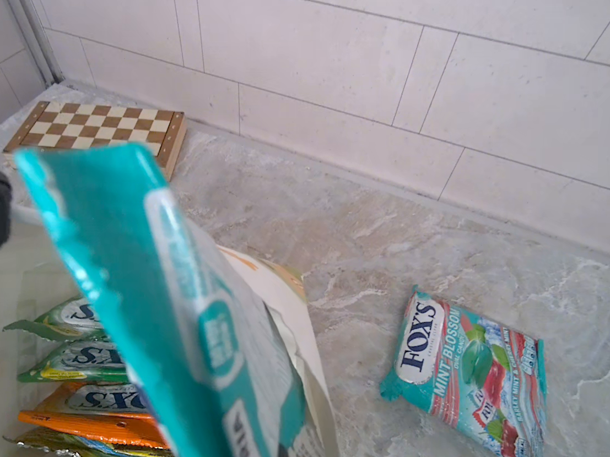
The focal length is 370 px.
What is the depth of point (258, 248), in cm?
48.0
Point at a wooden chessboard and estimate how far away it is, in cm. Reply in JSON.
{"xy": [76, 126], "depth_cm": 56.5}
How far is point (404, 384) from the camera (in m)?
0.35
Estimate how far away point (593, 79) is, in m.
0.38
